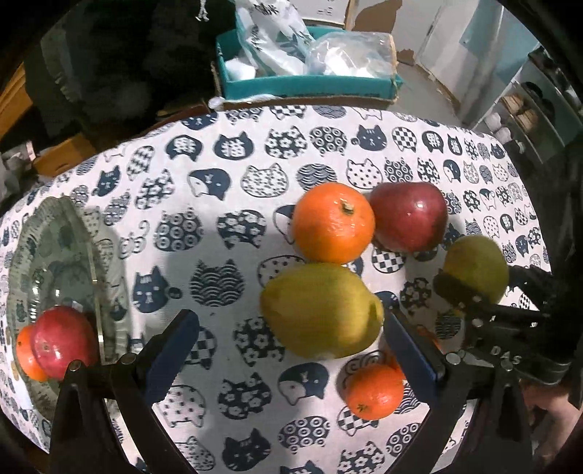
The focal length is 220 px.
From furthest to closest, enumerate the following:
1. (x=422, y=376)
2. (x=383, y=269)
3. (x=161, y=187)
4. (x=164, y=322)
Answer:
(x=383, y=269)
(x=161, y=187)
(x=164, y=322)
(x=422, y=376)

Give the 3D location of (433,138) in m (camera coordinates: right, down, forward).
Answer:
(0.196, -0.147, 0.233)

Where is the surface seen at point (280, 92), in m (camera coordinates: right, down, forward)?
(-0.015, -0.253, 0.305)

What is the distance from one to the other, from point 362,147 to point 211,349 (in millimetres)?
241

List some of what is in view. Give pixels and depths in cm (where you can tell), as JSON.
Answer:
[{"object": "glass plate", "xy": [73, 233]}, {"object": "red apple", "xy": [60, 341]}, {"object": "yellow pear", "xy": [321, 310], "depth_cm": 11.5}, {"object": "teal box", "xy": [310, 86], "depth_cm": 30.4}, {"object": "small orange", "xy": [26, 356]}]

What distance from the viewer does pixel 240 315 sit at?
15.6cm

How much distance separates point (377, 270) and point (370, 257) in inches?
0.54

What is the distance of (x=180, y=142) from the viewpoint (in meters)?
0.182

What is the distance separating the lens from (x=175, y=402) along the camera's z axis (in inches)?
4.57

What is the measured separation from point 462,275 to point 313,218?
0.121 metres

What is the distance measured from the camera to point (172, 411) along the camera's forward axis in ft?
0.371

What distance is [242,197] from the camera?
0.187 m

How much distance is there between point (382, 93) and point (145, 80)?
20.69 inches

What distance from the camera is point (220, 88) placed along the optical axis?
0.312 metres

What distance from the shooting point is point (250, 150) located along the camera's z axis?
0.655 feet

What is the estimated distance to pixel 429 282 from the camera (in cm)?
19.4

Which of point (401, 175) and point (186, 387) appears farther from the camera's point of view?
point (401, 175)
